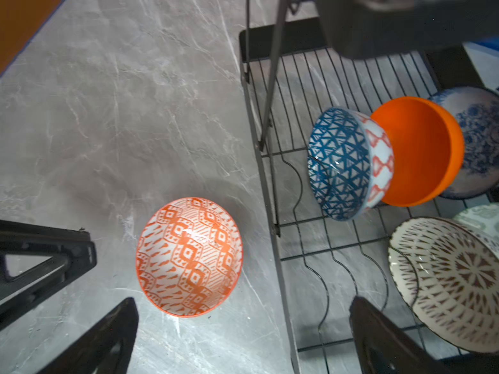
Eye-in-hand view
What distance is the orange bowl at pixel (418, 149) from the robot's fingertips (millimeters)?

It measures 255mm.

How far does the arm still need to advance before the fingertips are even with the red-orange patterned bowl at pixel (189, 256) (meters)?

Around 0.149m to go.

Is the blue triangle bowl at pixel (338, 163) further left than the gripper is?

No.

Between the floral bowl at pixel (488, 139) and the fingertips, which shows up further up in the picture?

The floral bowl at pixel (488, 139) is further up in the picture.

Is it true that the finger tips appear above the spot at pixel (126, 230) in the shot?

No.

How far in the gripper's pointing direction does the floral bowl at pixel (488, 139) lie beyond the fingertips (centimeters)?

About 17.7cm.

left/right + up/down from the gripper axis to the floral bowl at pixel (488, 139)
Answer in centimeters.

You'd move 28.4cm right and 2.1cm up.

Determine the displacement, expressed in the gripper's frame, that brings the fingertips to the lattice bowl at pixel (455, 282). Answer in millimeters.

Move 232mm right, 105mm down and 100mm forward.

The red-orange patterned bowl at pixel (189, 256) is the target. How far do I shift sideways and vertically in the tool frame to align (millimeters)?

You'd move 67mm left and 115mm down.

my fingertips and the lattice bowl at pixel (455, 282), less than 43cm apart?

Yes.

